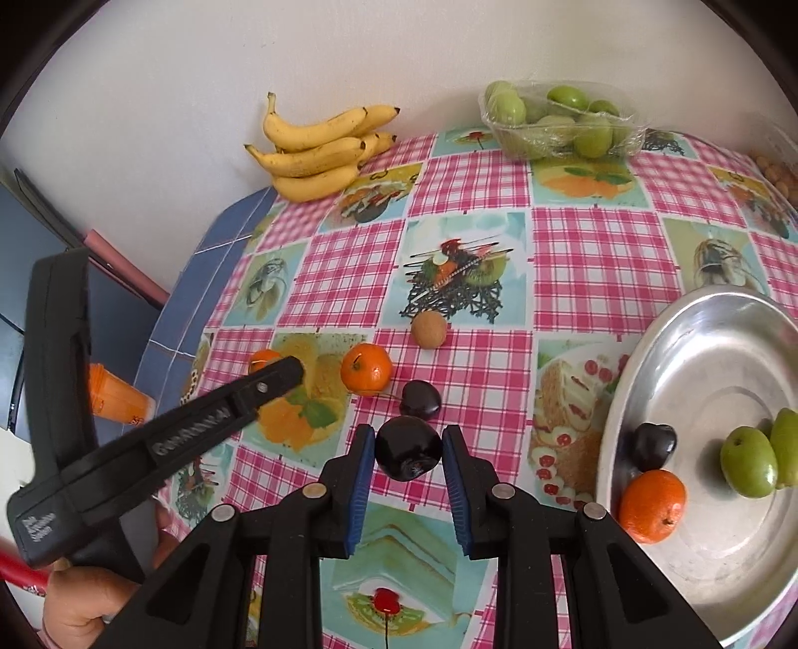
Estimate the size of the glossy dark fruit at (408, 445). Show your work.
True span ≈ 2.7 cm
Opposite edges: (383, 471), (429, 425)
Span in pixels = √((429 - 383)² + (471 - 425)²) = 65 px
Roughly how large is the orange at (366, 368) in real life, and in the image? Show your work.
True span ≈ 3.6 cm
Opposite edges: (362, 395), (370, 343)
Span in pixels = √((370 - 362)² + (395 - 343)²) = 53 px
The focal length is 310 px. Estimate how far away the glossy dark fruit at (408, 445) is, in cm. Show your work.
Depth = focal length × true span / span in pixels = 310 × 2.7 / 65 = 12.9 cm
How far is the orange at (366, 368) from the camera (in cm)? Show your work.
Depth = focal length × true span / span in pixels = 310 × 3.6 / 53 = 21.1 cm
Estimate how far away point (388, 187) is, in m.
0.338
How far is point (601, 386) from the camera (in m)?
0.163
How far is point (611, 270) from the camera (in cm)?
18.8
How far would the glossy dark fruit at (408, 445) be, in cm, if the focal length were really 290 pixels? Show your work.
Depth = focal length × true span / span in pixels = 290 × 2.7 / 65 = 12.0 cm
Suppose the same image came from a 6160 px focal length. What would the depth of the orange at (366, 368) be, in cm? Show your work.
Depth = focal length × true span / span in pixels = 6160 × 3.6 / 53 = 418.4 cm
